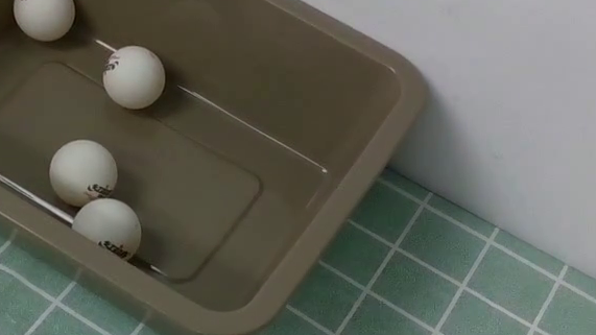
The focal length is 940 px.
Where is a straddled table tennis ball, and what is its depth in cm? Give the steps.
Position in the image: (84, 171)
Opposite edges: (51, 184), (112, 159)
Apparent span = sqrt((112 - 51)^2 + (184 - 159)^2) = 66 px
Physical span: about 3.9 cm
Depth = focal length * physical span / apparent span = 940 * 3.9 / 66 = 55.5 cm
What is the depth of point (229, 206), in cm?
59.5
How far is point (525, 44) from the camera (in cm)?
51.6
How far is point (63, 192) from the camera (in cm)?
57.1
